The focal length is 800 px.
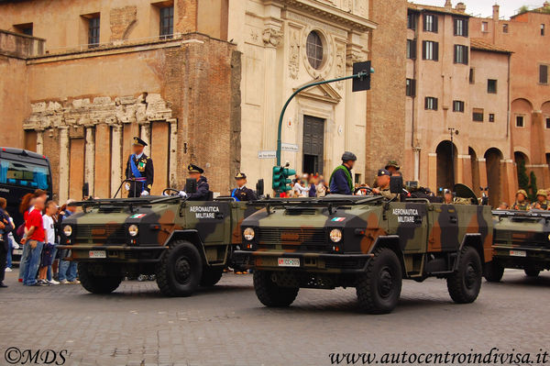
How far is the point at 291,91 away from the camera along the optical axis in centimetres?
3725

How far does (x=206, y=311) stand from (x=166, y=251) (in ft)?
6.18

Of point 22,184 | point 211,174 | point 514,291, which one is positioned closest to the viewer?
point 514,291

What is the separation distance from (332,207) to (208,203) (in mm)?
3669

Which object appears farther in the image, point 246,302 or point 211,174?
point 211,174

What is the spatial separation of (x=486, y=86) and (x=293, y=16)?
3367cm

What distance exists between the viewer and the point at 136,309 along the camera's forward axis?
1180 cm

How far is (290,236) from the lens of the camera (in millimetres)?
11234

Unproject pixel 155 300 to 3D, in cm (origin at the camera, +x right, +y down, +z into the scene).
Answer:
(-197, 193, 1310)

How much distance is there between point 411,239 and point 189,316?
11.4 feet

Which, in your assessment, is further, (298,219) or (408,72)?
(408,72)

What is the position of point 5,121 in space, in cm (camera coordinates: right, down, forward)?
(-1215, -276, 3584)

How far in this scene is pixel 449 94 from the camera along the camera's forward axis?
208 ft

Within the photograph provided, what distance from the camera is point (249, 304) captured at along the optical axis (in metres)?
12.7

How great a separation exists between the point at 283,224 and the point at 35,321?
3.60 m

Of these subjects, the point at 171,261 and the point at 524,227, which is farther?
the point at 524,227

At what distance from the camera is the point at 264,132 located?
1419 inches

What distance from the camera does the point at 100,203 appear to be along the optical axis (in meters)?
13.8

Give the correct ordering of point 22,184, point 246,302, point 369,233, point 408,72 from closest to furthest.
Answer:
point 369,233
point 246,302
point 22,184
point 408,72

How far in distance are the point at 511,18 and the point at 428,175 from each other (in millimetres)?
21534

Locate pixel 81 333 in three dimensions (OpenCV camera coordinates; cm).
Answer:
(-229, 178, 941)

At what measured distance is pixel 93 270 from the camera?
536 inches

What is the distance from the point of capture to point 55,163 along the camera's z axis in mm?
35406
